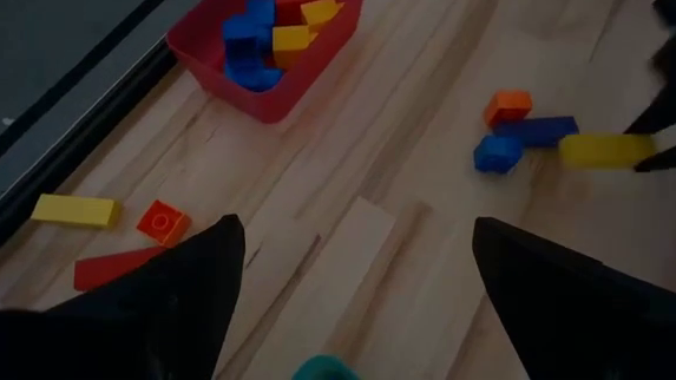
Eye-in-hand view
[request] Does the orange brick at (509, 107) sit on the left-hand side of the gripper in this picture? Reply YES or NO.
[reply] NO
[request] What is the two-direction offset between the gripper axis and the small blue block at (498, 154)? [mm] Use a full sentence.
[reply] In the gripper's frame, pointing the fingers straight at the small blue block at (498, 154) calls for a shift of 136 millimeters to the right and 45 millimeters down.
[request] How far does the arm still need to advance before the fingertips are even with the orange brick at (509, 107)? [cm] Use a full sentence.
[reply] Depth-wise, along the approach, the orange brick at (509, 107) lies in front of the fingers by 25.7 centimeters.
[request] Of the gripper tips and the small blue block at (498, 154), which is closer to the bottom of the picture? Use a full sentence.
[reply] The gripper tips are closer to the bottom edge than the small blue block at (498, 154).
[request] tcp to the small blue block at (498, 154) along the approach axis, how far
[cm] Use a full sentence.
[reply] To be level with the small blue block at (498, 154), the gripper must still advance 22.5 centimeters.
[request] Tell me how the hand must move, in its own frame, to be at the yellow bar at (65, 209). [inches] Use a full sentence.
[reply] In the gripper's own frame, the offset from the fingertips to the yellow bar at (65, 209) is 9.9 inches to the left, 3.7 inches down and 8.4 inches forward.
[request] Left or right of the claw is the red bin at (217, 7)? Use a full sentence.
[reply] With the gripper as reference, the red bin at (217, 7) sits to the left.
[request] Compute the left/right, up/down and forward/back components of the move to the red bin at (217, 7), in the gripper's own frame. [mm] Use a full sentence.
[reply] In the end effector's own frame, reaching the red bin at (217, 7) takes a move of 128 millimeters to the left, 80 millimeters up and 326 millimeters forward.
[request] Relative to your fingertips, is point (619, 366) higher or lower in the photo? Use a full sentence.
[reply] Point (619, 366) is lower in the photo.
